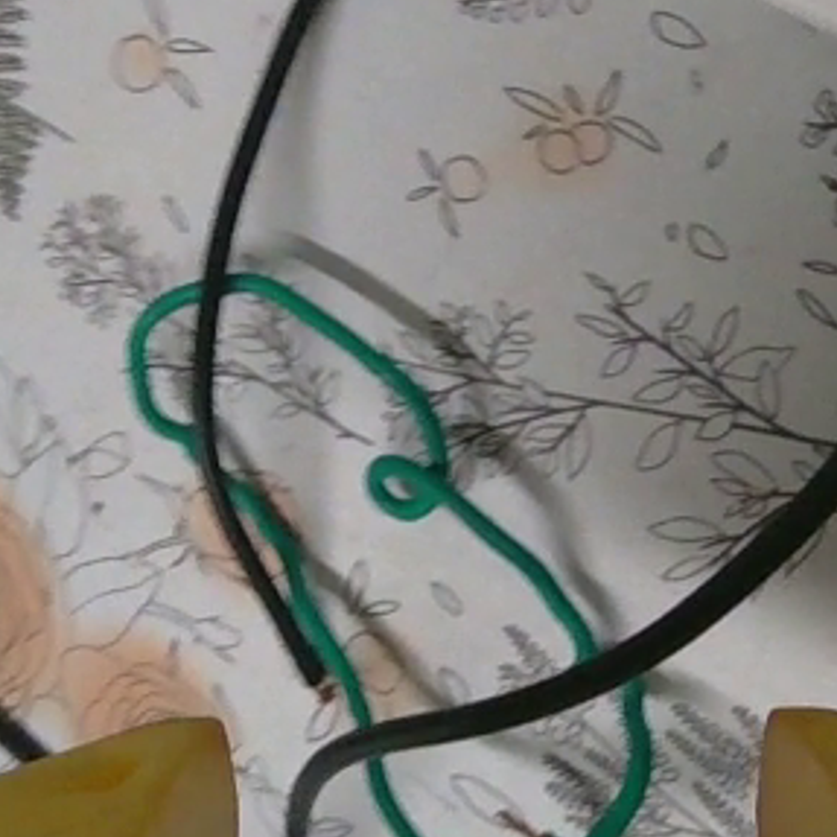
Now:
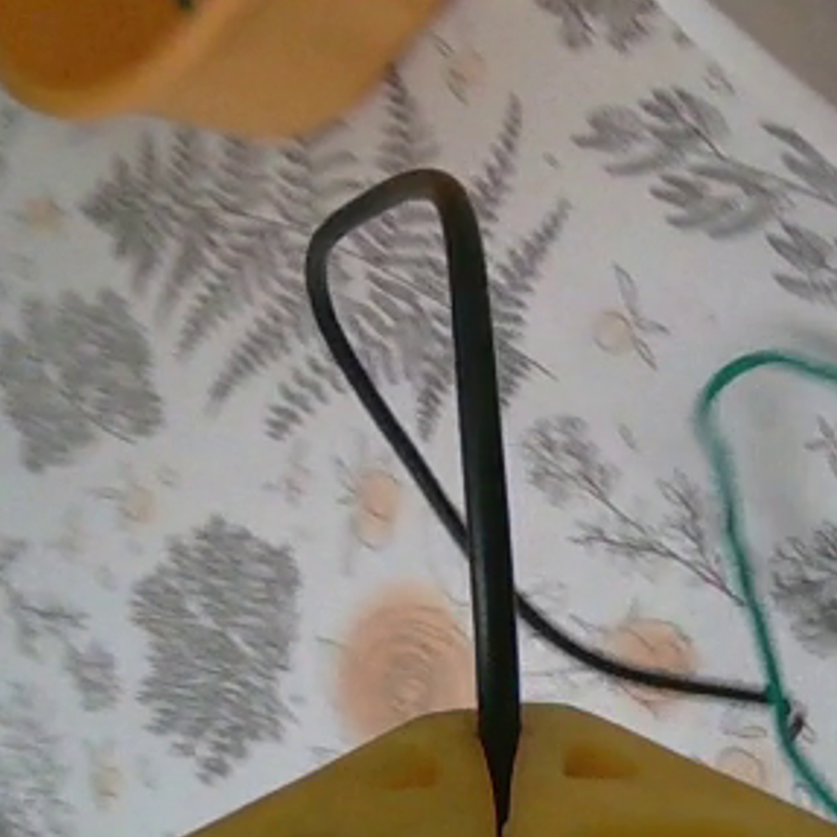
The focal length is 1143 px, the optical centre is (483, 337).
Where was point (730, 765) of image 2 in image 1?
[359, 654]
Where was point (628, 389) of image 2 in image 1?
[168, 145]
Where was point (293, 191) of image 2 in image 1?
out of view
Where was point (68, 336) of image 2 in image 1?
out of view
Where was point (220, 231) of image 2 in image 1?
out of view
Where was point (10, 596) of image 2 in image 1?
out of view
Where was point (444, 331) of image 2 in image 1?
out of view
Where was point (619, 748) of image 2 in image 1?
on the gripper
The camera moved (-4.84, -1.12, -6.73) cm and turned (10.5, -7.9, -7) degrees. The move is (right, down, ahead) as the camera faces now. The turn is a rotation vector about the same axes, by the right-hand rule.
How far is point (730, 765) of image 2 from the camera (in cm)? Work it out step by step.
Same point in image 1: (359, 654)
Lens distortion: small
Without the rotation = (359, 654) rotated by (-10.5, 7.9, 7) degrees = (461, 881)
Disparity in x = 461 - 730 = -269 px
Pixels from centre = 461 - 483 = -22 px
Depth = (focal length * move right - pixels from centre * move ahead) / disparity = (1143 * (-4.84) - (-22) * (-6.73)) / (-269) = (-5532.12 - 148.06) / (-269) = -5680.18 / (-269) = 21.1 cm
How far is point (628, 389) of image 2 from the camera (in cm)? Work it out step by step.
Same point in image 1: (168, 145)
Lens distortion: small
Without the rotation = (168, 145) rotated by (-10.5, 7.9, 7) degrees = (348, 332)
Disparity in x = 348 - 628 = -280 px
Pixels from centre = 348 - 483 = -135 px
Depth = (focal length * move right - pixels from centre * move ahead) / disparity = (1143 * (-4.84) - (-135) * (-6.73)) / (-280) = (-5532.12 - 908.55) / (-280) = -6440.67 / (-280) = 23.0 cm
